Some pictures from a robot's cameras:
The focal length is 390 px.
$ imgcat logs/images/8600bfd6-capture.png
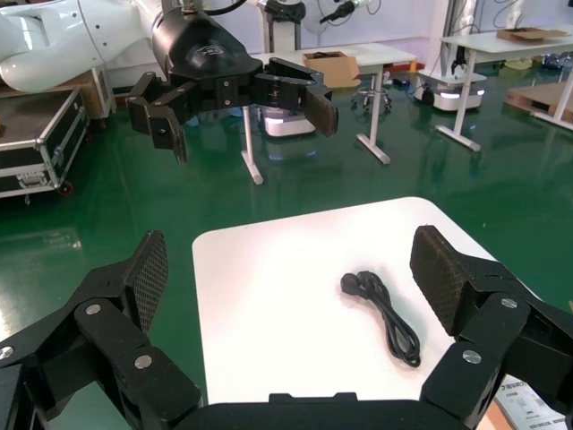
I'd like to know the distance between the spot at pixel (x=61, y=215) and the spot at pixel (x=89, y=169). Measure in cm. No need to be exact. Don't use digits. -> Sixty-seven centimetres
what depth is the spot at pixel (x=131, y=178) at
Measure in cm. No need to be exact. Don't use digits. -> Two hundred eighty-five centimetres
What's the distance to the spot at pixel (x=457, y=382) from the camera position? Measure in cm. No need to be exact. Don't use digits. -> Eight centimetres
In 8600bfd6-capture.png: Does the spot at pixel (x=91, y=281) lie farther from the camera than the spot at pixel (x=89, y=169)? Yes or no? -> No
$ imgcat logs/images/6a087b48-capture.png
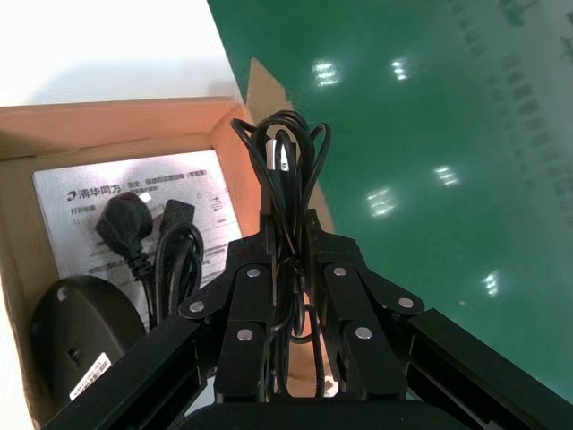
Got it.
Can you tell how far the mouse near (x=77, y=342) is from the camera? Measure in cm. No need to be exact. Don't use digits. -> Seventeen centimetres
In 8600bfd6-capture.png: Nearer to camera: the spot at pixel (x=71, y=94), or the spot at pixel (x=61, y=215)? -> The spot at pixel (x=61, y=215)
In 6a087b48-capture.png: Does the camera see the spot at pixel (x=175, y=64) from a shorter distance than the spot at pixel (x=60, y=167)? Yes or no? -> No
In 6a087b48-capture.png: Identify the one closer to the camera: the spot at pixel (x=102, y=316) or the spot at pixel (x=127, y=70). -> The spot at pixel (x=102, y=316)
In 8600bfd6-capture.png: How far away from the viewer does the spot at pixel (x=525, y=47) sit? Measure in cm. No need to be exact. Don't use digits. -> Two hundred ninety centimetres
